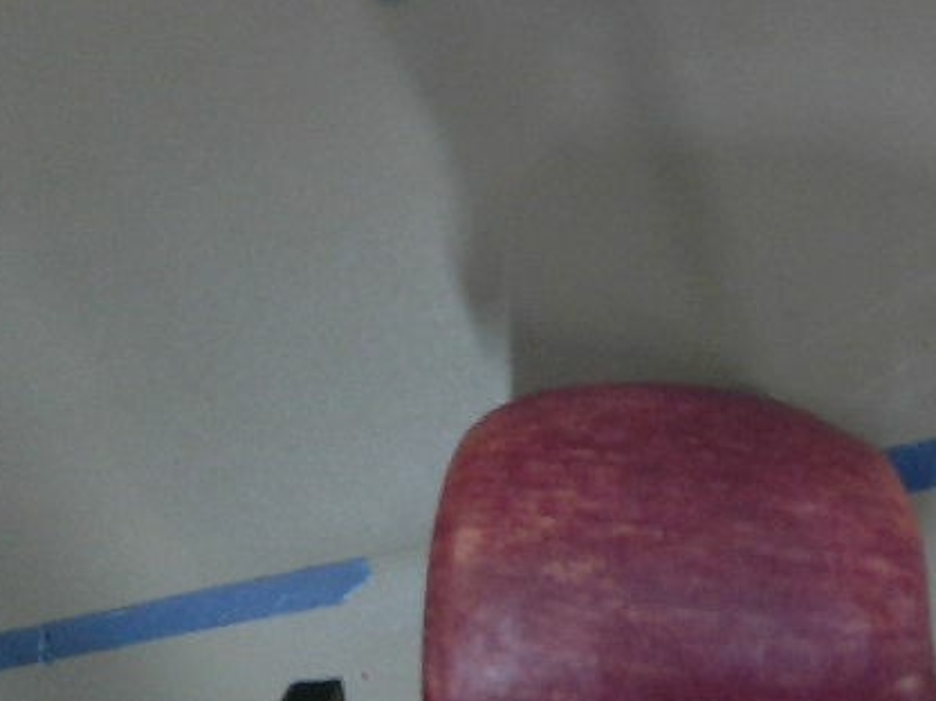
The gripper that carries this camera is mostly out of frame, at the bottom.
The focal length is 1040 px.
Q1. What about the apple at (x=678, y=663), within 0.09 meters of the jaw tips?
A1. Yes

